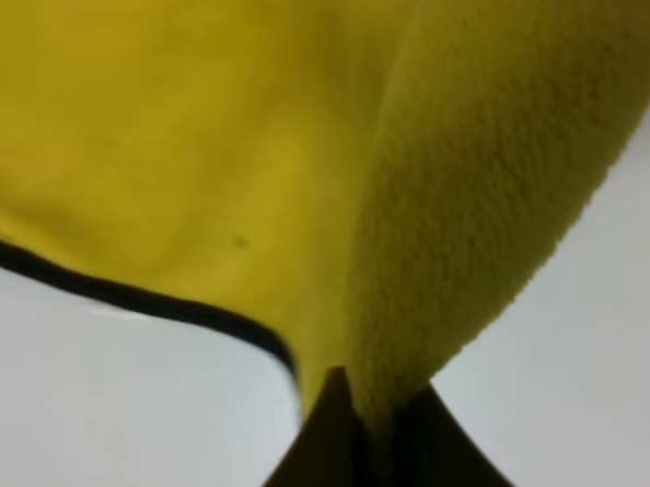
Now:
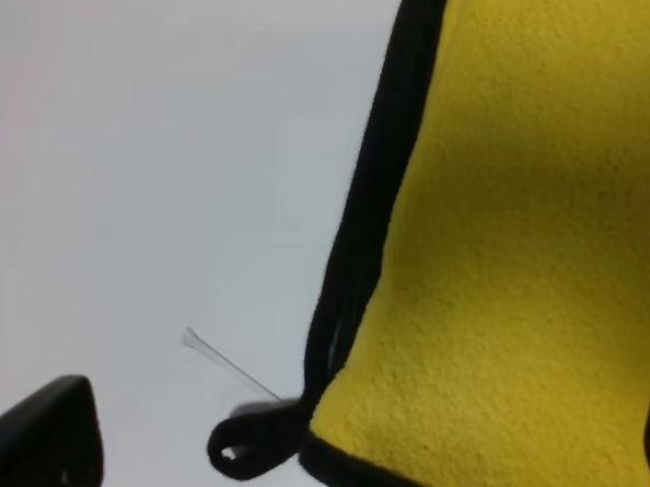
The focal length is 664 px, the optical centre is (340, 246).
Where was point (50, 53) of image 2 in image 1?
out of view
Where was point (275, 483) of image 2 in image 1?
out of view
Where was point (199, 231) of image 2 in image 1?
out of view
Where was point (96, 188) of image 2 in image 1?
out of view
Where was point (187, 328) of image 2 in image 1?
out of view
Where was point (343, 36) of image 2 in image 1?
out of view
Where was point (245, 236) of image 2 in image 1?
out of view
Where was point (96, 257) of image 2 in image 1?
out of view
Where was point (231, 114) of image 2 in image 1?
out of view
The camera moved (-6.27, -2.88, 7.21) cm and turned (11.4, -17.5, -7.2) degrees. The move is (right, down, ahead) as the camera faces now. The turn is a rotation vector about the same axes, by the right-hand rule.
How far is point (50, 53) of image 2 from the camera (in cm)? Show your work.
Same point in image 1: out of view, so can't triangulate
Depth by eye ~ 26.0 cm
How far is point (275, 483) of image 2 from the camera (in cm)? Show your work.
Same point in image 1: out of view, so can't triangulate
Depth by eye ~ 22.5 cm
